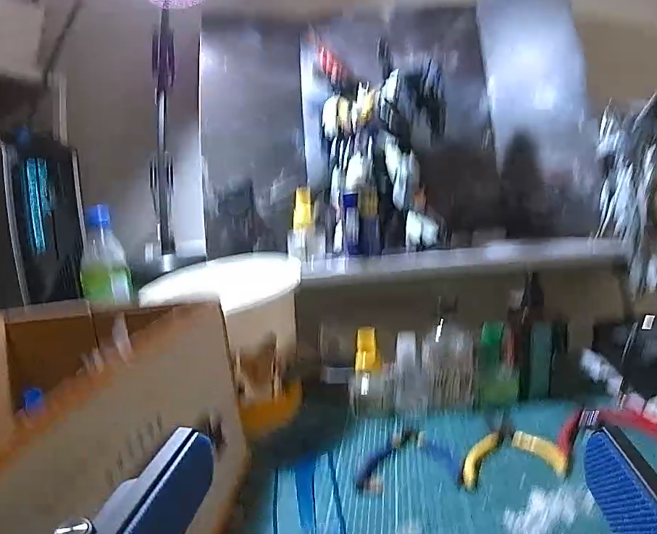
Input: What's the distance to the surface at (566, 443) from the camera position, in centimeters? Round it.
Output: 30 centimeters
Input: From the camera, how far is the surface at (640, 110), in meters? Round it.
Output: 0.39 meters
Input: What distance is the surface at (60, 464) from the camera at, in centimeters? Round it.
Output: 15 centimeters
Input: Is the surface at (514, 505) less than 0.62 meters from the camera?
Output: yep
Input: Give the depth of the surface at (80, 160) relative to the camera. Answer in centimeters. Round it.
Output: 69 centimeters
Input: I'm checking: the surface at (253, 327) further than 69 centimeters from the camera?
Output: nope
